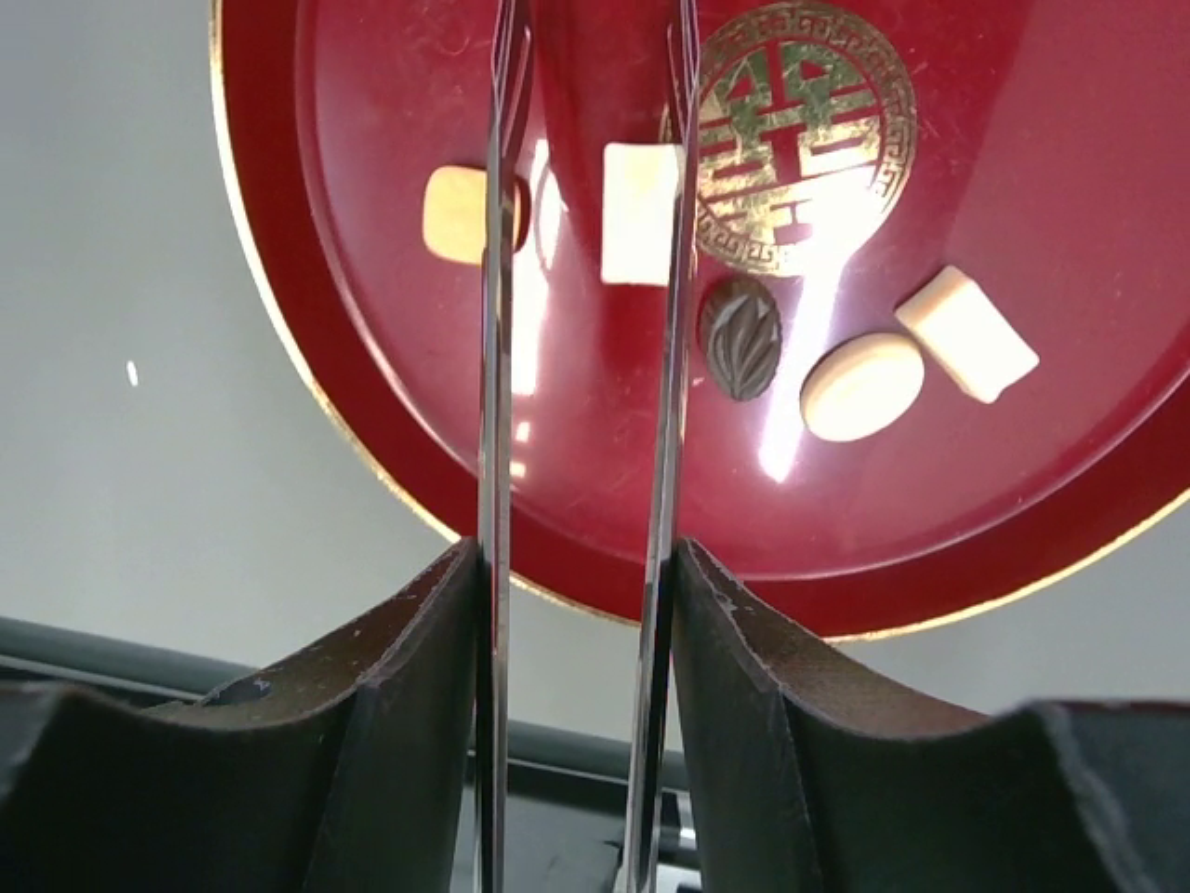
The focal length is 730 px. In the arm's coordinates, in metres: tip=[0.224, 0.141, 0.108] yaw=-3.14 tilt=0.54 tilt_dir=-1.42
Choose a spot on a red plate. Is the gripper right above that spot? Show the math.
Red plate: at (1014, 134)
Spot straight below the gripper: (606, 419)
Error right in the picture ≈ 0.111 m
Error up in the picture ≈ 0.087 m
Picture right, in the arm's axes = (cos(yaw), sin(yaw)) = (cos(-3.14), sin(-3.14)) = (-1.000, -0.002)
Picture up, in the arm's axes = (-sin(yaw), cos(yaw)) = (0.002, -1.000)
Move = error right · picture right + error up · picture up = 0.111 · (-1.000, -0.002) + 0.087 · (0.002, -1.000) = (-0.111, -0.087) m
Goal = tip + move = (0.224, 0.141) + (-0.111, -0.087) = (0.113, 0.054) m
Distance to move = √((-0.111)² + (-0.087)²) = 0.141 m
Lined up (within 0.02 m)? 0.141 ≥ 0.02, so no
